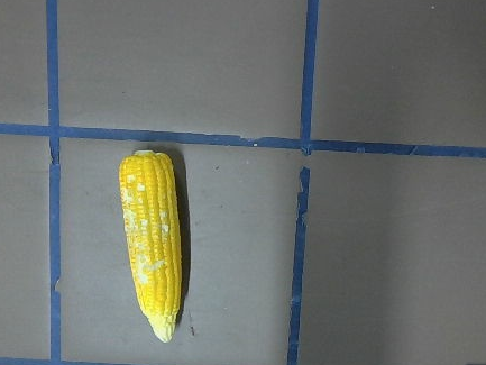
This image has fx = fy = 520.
Jaw opening for the corn? Measure in centimeters. Answer in JSON.
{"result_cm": 4.6}

length the corn please
Measure in centimeters. Answer in JSON.
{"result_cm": 18.7}

